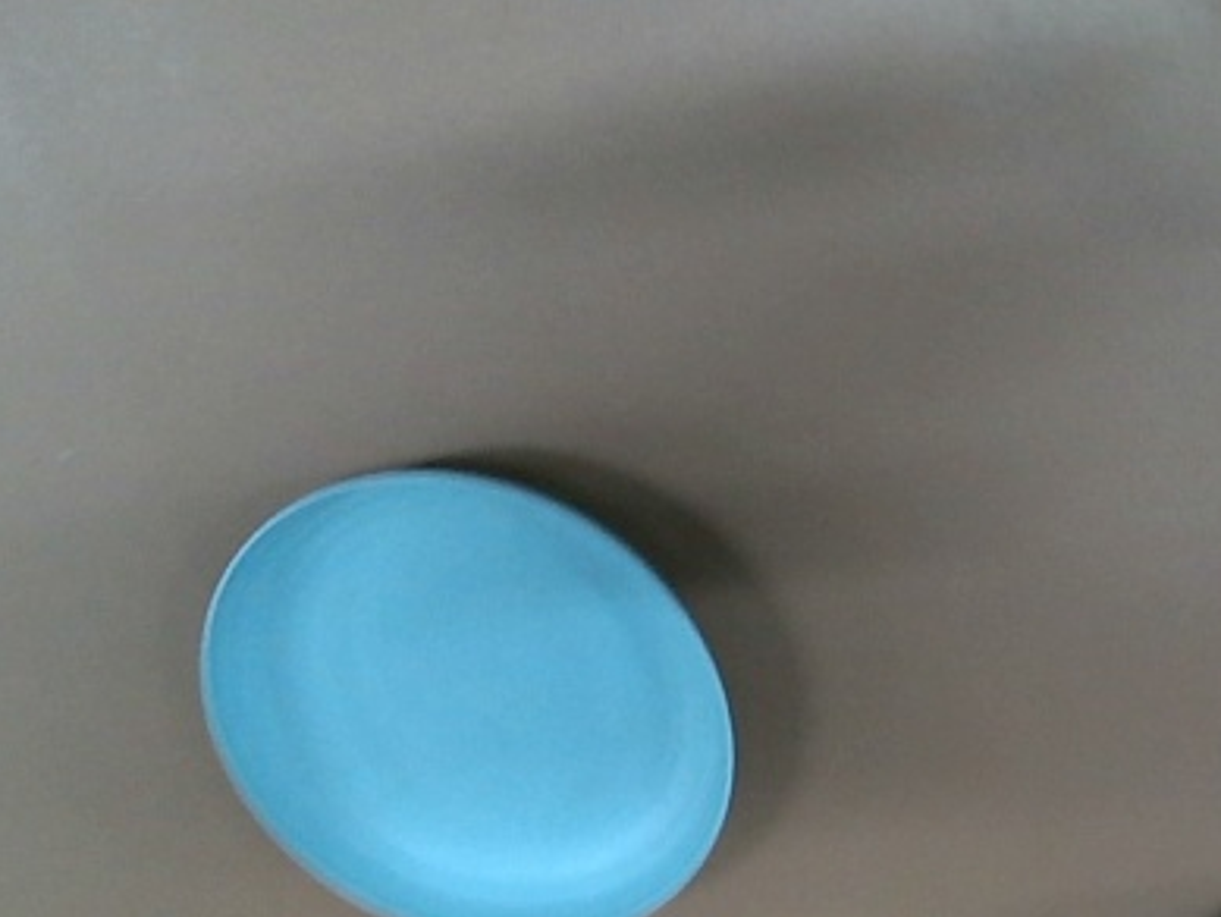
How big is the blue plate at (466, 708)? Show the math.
Actual size ≈ 20.2 cm
Opposite edges: (220, 585), (716, 833)
Size in pixels = √((716 − 220)² + (833 − 585)²) = 555 px
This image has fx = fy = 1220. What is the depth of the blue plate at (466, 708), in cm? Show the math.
Distance from the camera = focal length × actual size ÷ size in pixels = 1220 × 20.2 ÷ 555 = 44.4 cm
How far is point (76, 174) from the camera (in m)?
0.40
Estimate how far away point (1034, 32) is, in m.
0.33
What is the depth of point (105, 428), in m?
0.44
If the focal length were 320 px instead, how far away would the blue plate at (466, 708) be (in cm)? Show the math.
Distance from the camera = focal length × actual size ÷ size in pixels = 320 × 20.2 ÷ 555 = 11.6 cm
